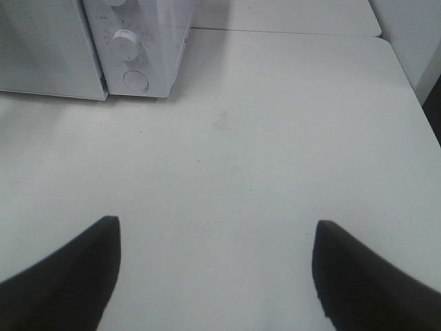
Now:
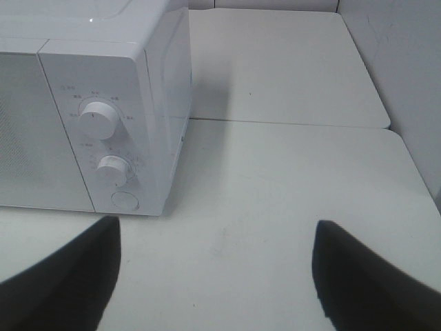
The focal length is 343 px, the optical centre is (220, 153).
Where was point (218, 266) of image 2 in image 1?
[219, 136]
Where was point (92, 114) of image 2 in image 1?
out of view
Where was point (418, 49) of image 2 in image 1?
out of view
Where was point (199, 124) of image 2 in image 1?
[201, 32]
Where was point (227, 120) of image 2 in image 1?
[227, 29]
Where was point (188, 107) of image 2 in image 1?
[190, 14]
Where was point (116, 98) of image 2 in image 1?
out of view
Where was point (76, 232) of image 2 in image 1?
[93, 111]
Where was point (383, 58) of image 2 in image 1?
out of view
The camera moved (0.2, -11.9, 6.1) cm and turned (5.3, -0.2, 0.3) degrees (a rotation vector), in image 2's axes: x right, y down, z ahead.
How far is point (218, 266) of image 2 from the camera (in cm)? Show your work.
Match in image 1: (219, 136)
Lens distortion: small
With the camera's turn undone = (219, 136) rotated by (-5.3, 0.2, -0.3) degrees = (220, 168)
Shift in y = 168 - 266 = -98 px
Pixels from centre = 168 - 153 = 15 px
Depth = (focal length × move down - pixels from centre × move ahead) / shift = (343 × (-11.9) - 15 × 6.1) / (-98) = (-4081.7 - 91.5) / (-98) = -4173.2 / (-98) = 42.6 cm
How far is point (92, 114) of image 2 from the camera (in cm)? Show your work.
Match in image 1: out of view, so can't triangulate
Estimated depth ≈ 34.1 cm
